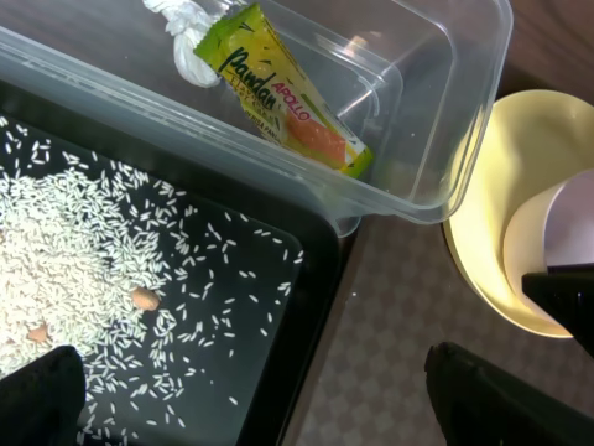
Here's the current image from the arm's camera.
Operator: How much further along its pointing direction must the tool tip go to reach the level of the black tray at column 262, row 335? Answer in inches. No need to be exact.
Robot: 5
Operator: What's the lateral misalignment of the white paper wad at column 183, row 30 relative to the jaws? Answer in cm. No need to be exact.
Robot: left 4
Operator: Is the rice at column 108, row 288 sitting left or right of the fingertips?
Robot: left
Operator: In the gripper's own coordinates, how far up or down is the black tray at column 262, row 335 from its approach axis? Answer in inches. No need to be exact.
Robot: down 4
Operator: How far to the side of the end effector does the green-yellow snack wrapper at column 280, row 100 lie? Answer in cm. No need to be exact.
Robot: right 2
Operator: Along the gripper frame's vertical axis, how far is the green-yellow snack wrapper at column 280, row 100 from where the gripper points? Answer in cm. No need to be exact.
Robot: up 3
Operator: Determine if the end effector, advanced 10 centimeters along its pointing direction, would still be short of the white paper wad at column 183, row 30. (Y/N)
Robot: Y
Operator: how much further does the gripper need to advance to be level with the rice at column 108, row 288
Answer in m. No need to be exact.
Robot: 0.14
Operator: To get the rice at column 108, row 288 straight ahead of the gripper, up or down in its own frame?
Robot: down
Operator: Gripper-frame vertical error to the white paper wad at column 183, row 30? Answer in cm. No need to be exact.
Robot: up 7
